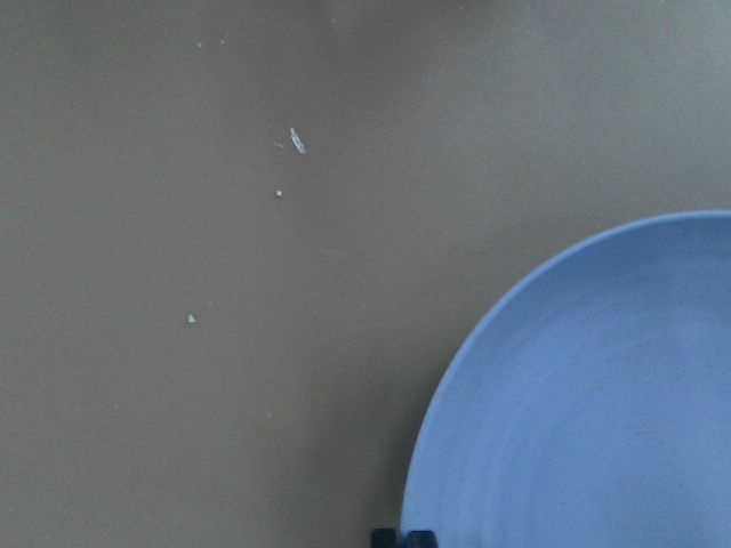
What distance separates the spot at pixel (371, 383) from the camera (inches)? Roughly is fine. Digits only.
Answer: 7
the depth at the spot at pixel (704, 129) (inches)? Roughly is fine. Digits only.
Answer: 9
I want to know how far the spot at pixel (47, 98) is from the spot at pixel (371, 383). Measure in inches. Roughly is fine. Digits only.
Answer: 6
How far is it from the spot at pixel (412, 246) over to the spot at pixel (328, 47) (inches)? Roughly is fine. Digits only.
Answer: 3
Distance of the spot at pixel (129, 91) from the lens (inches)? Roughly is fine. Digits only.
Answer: 7
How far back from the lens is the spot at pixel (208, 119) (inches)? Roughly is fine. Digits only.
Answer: 7
